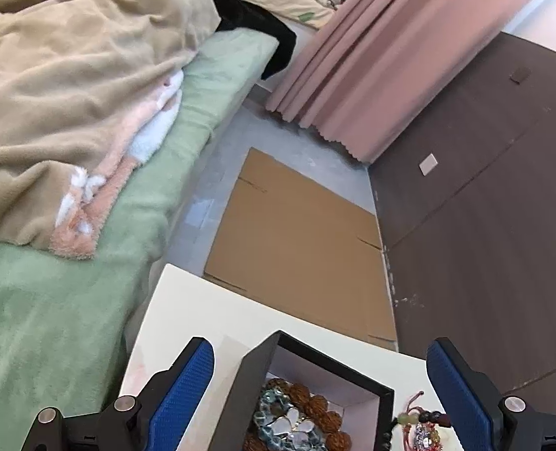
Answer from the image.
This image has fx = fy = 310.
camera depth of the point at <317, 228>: 113 centimeters
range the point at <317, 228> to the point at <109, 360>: 100 centimeters
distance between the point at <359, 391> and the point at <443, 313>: 79 centimeters
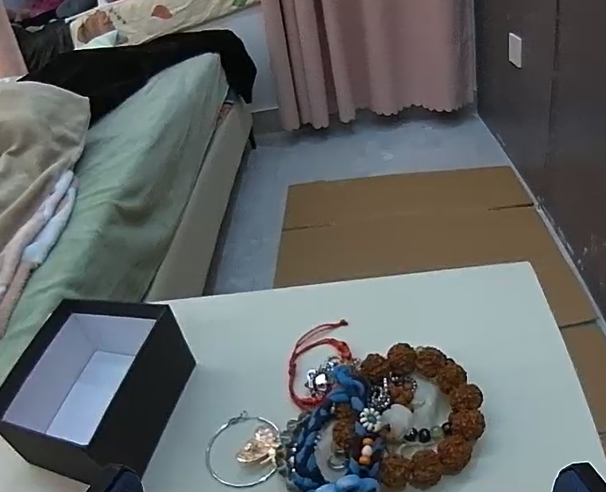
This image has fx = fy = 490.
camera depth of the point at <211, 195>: 110 centimeters
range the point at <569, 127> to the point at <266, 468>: 99 centimeters
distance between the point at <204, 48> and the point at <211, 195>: 48 centimeters
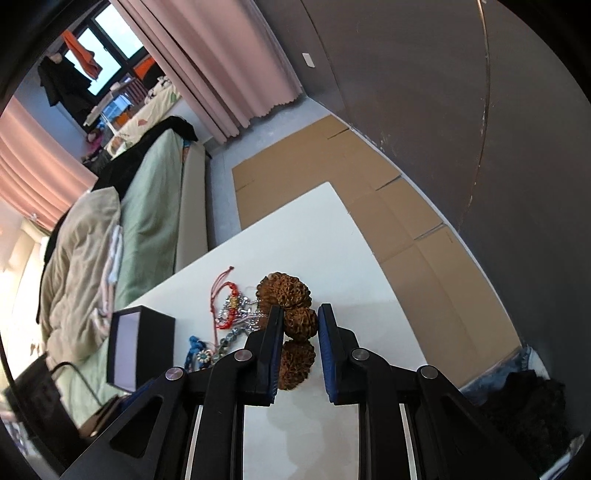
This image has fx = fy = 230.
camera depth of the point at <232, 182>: 117 centimeters
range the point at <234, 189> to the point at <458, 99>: 107 centimeters
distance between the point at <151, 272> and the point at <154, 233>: 14 centimeters
